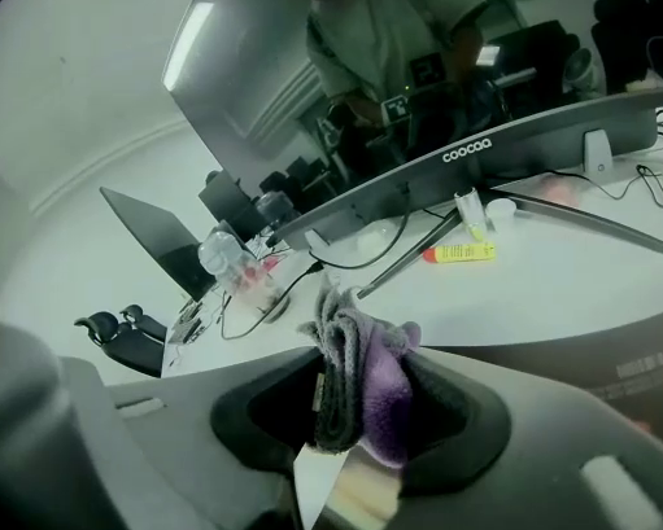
<question>Is the cloth seen at [360, 386] located more distant from the camera compared to the spot at pixel [212, 271]? Yes or no?</question>
<answer>No</answer>
<question>What is the distance between the camera and the spot at pixel [433, 250]? Round it. Tell me briefly.</question>
<answer>About 0.20 m.</answer>
<question>How far from the camera would you say the spot at pixel [379, 306] is? Round it. Tell me briefly.</question>
<answer>Somewhere near 0.22 m.</answer>
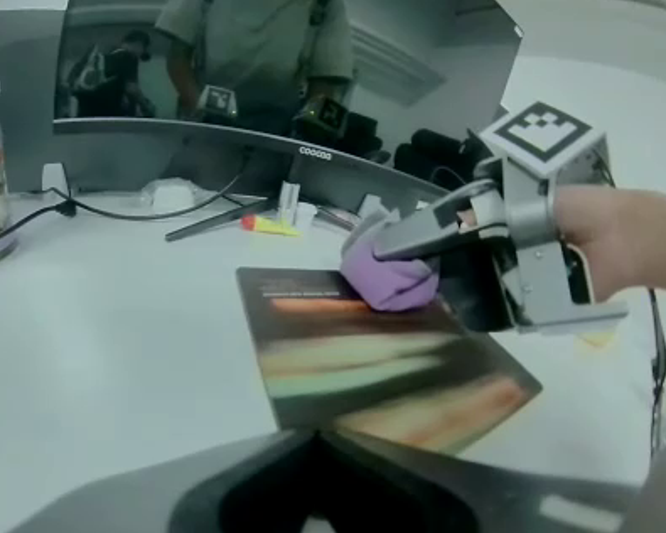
<question>Is the spot at pixel [255, 302] located more distant from the camera compared to the spot at pixel [181, 456]? Yes or no?</question>
<answer>Yes</answer>
<question>What is the distance between the camera and the spot at pixel [248, 282]? Round it. Tell me briefly.</question>
<answer>About 0.21 m.</answer>
<question>How far from the camera would you say the spot at pixel [240, 353] is? Round it. Tell me briefly.</question>
<answer>Somewhere near 0.14 m.</answer>
